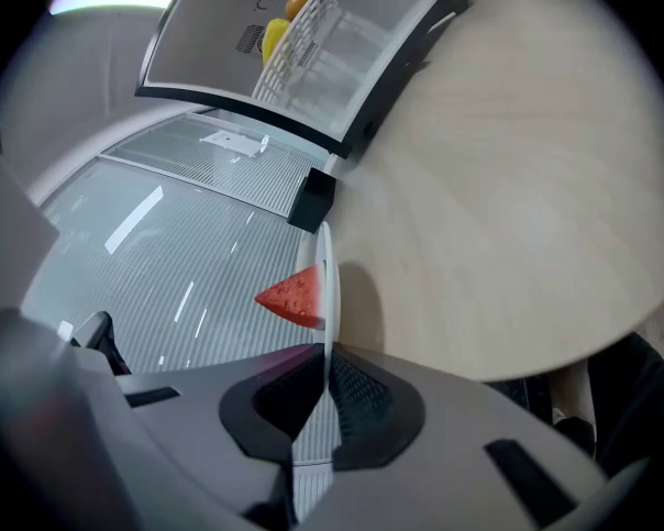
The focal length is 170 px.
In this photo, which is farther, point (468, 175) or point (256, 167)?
point (256, 167)

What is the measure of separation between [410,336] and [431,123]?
19.3 cm

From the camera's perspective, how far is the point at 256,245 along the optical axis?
2.405ft

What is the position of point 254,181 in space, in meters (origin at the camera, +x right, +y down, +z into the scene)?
(-0.490, -0.529, 0.932)

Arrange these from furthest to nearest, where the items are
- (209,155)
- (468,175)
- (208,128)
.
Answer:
(208,128) > (209,155) > (468,175)

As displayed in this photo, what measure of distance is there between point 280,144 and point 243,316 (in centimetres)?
163.7

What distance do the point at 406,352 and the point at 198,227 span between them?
0.873 m

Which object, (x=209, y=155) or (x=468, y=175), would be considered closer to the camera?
(x=468, y=175)

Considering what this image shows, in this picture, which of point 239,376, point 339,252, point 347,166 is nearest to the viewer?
point 239,376

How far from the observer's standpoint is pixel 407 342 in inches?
3.70

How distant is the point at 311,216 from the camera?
389 millimetres

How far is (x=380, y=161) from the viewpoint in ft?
0.665

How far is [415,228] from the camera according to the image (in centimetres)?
11.7

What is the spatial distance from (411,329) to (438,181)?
0.350ft

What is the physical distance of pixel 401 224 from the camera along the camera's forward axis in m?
0.132

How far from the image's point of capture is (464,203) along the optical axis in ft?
0.268

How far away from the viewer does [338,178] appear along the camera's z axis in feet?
1.322

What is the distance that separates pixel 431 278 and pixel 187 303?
69.6 cm

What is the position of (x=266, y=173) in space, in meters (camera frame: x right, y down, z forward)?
(-0.461, -0.653, 1.041)

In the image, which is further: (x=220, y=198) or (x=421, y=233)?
(x=220, y=198)

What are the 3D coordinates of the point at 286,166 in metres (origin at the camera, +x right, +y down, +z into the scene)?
(-0.370, -0.804, 1.208)

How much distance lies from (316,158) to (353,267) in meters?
1.768

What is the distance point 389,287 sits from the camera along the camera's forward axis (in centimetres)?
12.5
